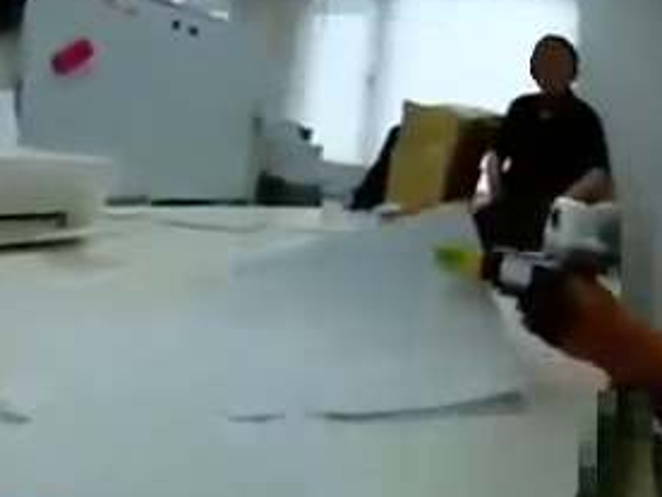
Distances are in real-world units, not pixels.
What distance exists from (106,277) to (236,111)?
1.110m

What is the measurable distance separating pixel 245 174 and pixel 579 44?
1.783 metres

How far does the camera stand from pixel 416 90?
2659mm

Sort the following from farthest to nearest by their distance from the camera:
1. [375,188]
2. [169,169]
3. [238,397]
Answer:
[375,188]
[169,169]
[238,397]

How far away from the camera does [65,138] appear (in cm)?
112.0

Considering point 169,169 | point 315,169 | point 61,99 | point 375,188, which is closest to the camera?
point 61,99

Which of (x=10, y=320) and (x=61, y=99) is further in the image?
(x=61, y=99)

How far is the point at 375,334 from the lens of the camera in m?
0.493

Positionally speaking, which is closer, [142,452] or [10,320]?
[142,452]

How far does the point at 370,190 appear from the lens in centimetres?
195.0

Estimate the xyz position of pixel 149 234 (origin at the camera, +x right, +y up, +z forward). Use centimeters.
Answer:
(-36.2, 3.2, 97.4)

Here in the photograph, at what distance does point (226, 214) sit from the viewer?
4.607ft

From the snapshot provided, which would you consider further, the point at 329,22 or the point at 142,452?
the point at 329,22

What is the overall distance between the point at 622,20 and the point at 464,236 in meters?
2.307

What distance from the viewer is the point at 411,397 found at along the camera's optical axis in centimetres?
43.7

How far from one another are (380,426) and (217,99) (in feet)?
4.498

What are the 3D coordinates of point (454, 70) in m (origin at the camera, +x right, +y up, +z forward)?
(0.684, 0.940, 2.536)

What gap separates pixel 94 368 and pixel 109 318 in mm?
124

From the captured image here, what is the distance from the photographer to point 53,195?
2.676ft

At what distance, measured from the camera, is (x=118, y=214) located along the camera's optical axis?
112.8 cm

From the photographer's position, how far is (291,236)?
121.6 centimetres

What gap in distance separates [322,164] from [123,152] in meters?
1.636

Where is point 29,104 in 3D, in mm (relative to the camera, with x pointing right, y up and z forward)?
(-693, 361, 1012)
